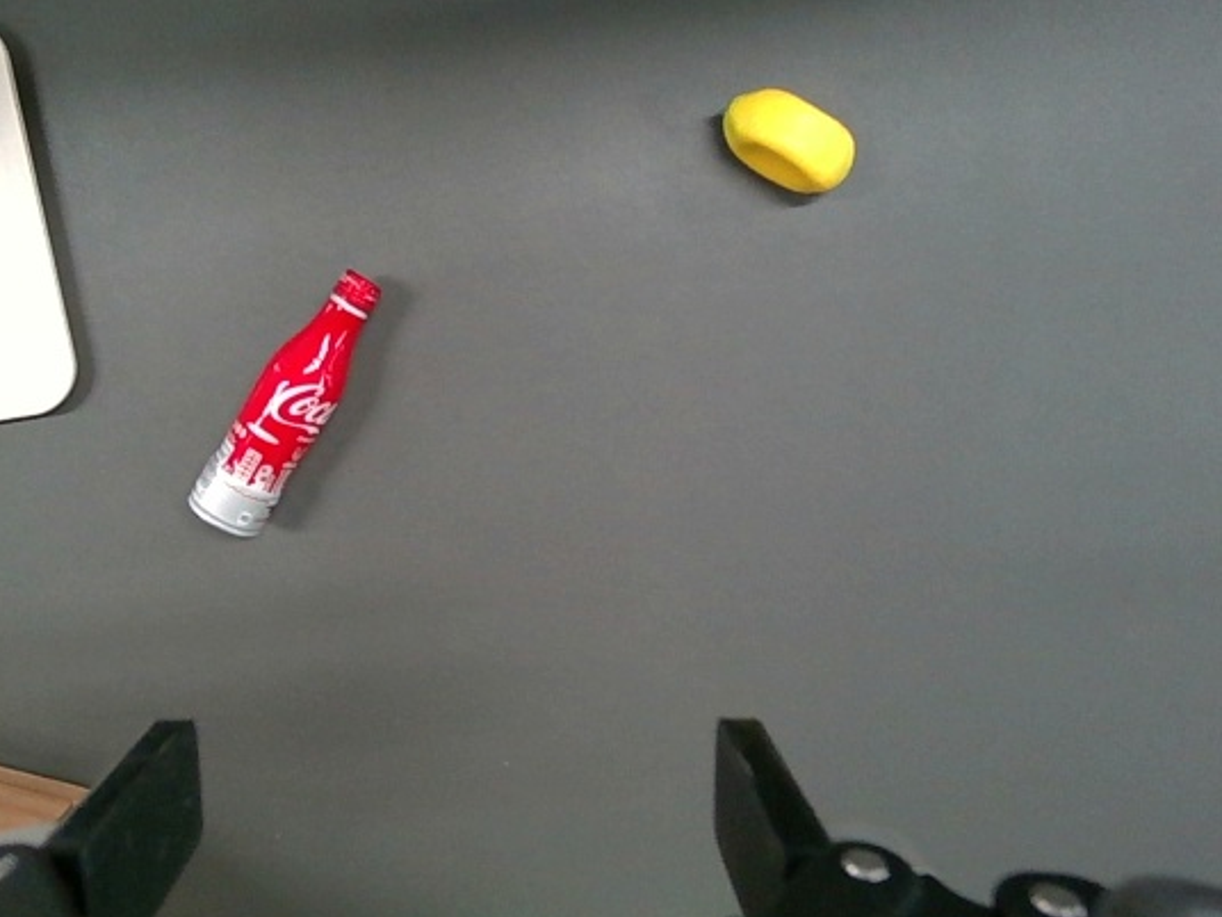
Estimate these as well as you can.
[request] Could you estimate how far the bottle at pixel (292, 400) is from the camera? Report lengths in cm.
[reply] It's 56.7 cm away.
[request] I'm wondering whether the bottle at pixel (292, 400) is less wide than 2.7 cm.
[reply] No
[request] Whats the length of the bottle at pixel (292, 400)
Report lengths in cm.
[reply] About 19.2 cm.
